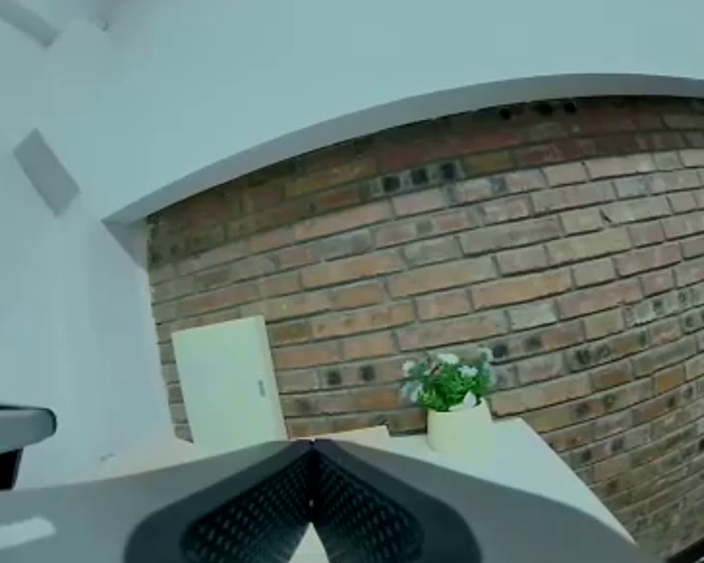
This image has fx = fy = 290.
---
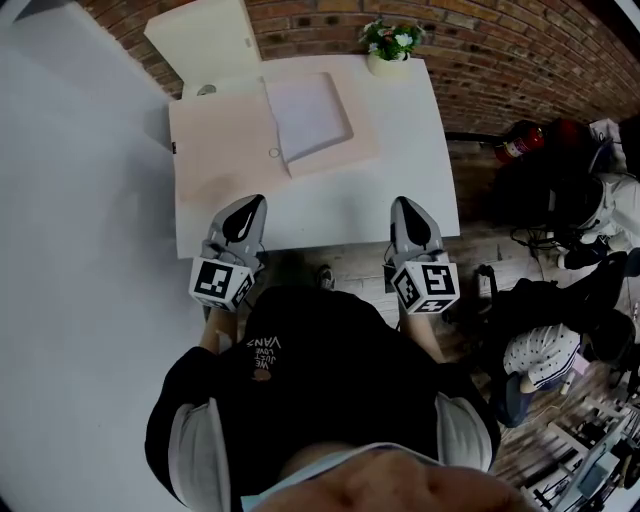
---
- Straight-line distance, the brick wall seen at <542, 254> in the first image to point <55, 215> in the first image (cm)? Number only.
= 125.2
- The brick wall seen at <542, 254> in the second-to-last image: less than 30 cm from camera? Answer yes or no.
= No.
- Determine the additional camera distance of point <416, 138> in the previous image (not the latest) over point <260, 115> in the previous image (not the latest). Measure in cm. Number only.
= 9.7
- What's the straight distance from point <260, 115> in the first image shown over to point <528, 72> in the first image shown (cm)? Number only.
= 56.3
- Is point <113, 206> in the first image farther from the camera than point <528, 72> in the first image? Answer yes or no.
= Yes.
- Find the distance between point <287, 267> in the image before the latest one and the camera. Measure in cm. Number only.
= 68.4
